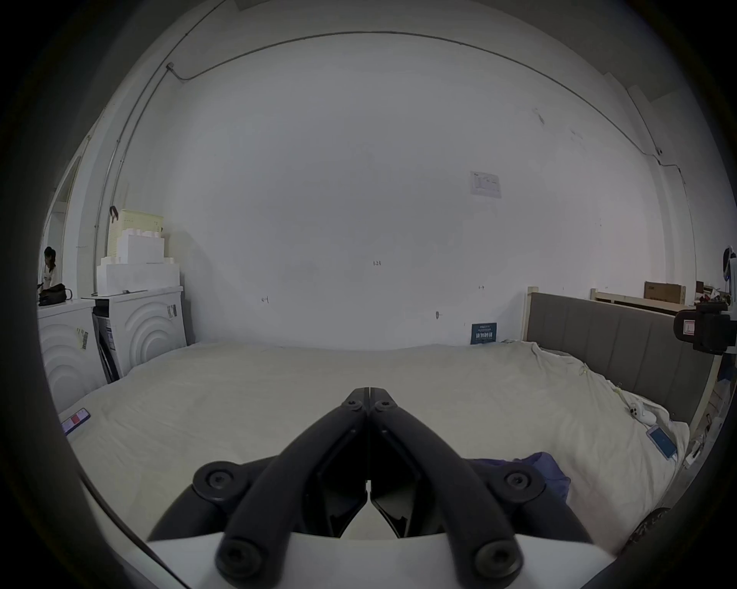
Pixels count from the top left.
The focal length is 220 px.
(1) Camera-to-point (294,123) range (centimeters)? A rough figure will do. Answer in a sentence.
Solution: Point (294,123) has a depth from the camera of 106 centimetres.
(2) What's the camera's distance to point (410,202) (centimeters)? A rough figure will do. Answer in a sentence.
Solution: From the look of it, point (410,202) is 113 centimetres from the camera.
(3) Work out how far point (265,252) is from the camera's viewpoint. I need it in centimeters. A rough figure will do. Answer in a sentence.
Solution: The range from the camera to point (265,252) is 115 centimetres.
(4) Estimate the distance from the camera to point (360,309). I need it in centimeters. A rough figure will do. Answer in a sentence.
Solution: The depth of point (360,309) is 118 centimetres.
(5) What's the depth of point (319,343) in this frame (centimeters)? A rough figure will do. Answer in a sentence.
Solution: Point (319,343) has a depth from the camera of 119 centimetres.
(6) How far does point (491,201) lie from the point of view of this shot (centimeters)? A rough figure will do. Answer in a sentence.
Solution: Looking through the camera, point (491,201) is about 112 centimetres away.
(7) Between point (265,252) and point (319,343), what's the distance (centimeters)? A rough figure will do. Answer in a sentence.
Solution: Point (265,252) and point (319,343) are 61 centimetres apart.
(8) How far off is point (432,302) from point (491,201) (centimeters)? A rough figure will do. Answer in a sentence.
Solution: The estimated distance from point (432,302) to point (491,201) is 74 centimetres.
